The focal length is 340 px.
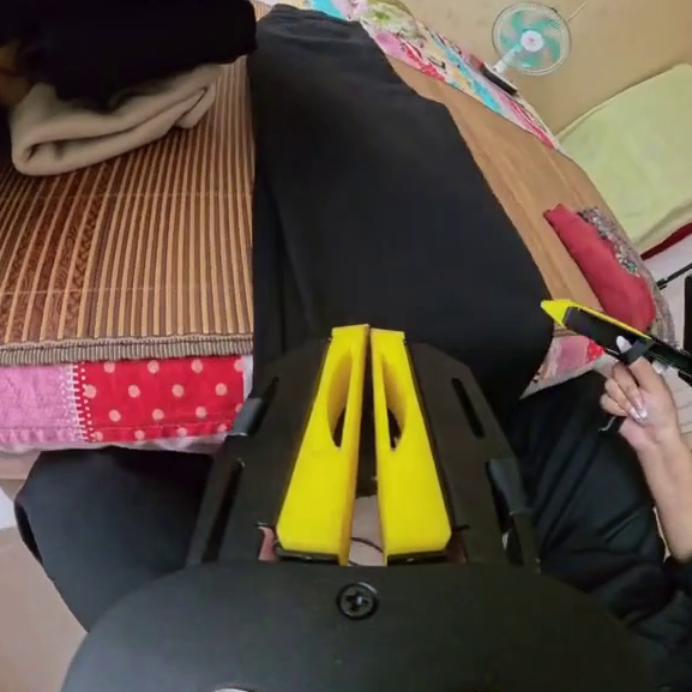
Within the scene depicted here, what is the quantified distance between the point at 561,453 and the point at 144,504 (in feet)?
1.873

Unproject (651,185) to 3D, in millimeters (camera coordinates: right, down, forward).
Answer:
(1840, -982, 1366)

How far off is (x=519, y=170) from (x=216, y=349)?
855mm

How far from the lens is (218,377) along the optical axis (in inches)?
9.47

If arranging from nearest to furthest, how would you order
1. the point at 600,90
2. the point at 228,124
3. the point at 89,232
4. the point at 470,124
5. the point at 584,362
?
1. the point at 89,232
2. the point at 228,124
3. the point at 584,362
4. the point at 470,124
5. the point at 600,90

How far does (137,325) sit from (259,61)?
461mm

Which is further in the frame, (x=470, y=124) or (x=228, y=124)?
(x=470, y=124)

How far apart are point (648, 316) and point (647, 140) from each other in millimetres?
1746

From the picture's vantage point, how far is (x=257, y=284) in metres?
0.268

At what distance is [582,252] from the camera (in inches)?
24.97

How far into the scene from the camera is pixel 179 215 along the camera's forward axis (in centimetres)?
27.0

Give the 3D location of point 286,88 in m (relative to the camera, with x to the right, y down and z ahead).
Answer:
(-0.092, -0.363, 0.393)

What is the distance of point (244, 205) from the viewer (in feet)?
0.996

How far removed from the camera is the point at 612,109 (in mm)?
1426

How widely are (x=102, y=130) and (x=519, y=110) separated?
5.062 ft

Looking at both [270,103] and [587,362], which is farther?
[587,362]

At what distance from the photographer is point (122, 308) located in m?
0.218

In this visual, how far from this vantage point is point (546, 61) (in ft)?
3.376

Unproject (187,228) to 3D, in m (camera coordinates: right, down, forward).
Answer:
(-0.139, -0.100, 0.267)

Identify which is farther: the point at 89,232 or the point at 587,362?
the point at 587,362

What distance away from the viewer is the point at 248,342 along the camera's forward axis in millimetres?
251

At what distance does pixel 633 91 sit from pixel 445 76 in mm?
1781

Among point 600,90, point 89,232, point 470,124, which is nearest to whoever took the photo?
point 89,232
